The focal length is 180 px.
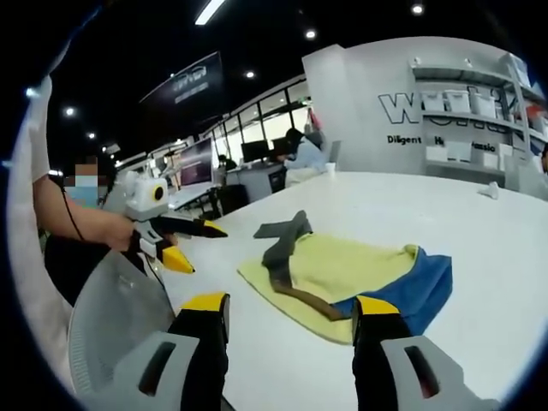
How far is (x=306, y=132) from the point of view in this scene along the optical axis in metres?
2.653

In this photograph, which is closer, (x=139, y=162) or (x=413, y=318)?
(x=413, y=318)

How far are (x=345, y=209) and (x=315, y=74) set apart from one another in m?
2.817

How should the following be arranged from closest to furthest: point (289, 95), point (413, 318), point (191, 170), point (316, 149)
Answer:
1. point (413, 318)
2. point (191, 170)
3. point (316, 149)
4. point (289, 95)

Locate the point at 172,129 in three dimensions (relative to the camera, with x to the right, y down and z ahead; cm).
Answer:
(-55.7, -42.3, 71.3)

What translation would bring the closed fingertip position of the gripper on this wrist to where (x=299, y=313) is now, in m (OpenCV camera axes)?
(0.013, 0.099, 0.123)

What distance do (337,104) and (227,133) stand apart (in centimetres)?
427.6

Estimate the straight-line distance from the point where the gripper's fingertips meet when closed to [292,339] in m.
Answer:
0.145

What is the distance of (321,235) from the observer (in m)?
0.446

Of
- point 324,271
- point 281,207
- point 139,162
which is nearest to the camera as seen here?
point 324,271

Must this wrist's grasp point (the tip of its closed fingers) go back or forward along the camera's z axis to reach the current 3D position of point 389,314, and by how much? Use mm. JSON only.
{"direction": "back", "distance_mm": 58}

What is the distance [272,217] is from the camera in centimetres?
65.7

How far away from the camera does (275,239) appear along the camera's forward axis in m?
0.499

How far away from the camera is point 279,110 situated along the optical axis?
12.827ft

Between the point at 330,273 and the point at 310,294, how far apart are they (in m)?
0.060

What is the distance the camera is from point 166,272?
1.368 feet

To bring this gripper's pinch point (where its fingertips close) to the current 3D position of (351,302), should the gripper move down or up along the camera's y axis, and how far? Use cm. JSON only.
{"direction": "down", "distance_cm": 7.9}

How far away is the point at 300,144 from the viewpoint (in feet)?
7.119

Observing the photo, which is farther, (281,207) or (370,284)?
(281,207)

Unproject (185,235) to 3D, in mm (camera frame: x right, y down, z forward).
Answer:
(-175, 37, 288)

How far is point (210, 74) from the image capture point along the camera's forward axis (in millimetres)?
574

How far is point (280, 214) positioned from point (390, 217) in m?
0.381

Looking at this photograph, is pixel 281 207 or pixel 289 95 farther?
pixel 289 95

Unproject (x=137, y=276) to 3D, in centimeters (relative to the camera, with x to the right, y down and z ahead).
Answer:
(-32.3, 13.9, 28.6)

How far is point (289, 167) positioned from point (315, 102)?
1.283 meters

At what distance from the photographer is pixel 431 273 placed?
218 mm

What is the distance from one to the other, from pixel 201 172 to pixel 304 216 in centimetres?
60.3
